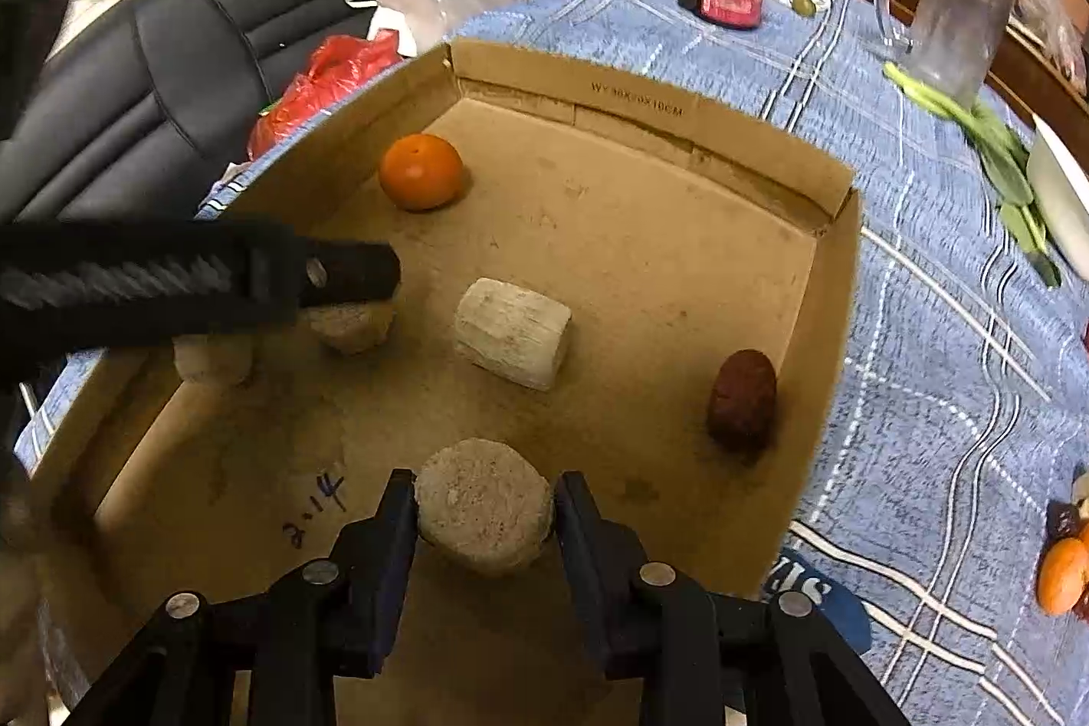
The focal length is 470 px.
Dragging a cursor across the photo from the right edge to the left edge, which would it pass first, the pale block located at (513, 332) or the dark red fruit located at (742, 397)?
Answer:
the dark red fruit
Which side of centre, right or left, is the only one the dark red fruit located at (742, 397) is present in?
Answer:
right
